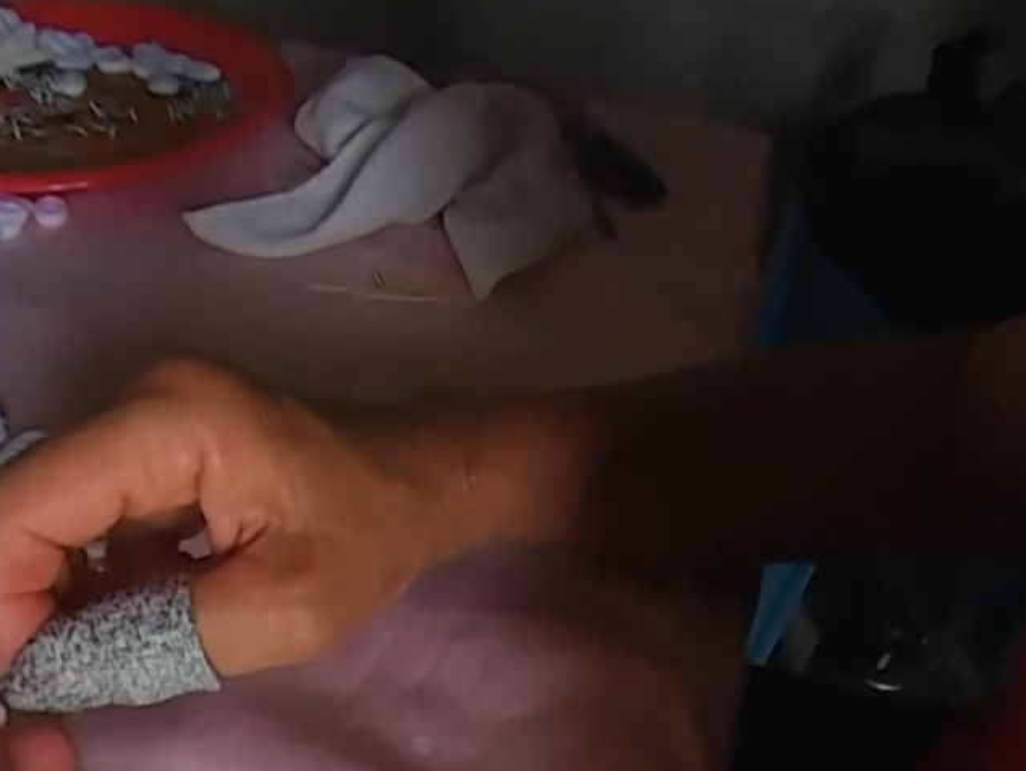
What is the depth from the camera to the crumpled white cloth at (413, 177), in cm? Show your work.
Opposite edges: (186, 219), (589, 203)
Physical span across the view ≈ 19.8 cm
Span in pixels = √((589 - 186)² + (219 - 203)²) = 403 px
Focal length ≈ 950 px
Depth = focal length · physical span / span in pixels = 950 · 19.8 / 403 = 46.7 cm
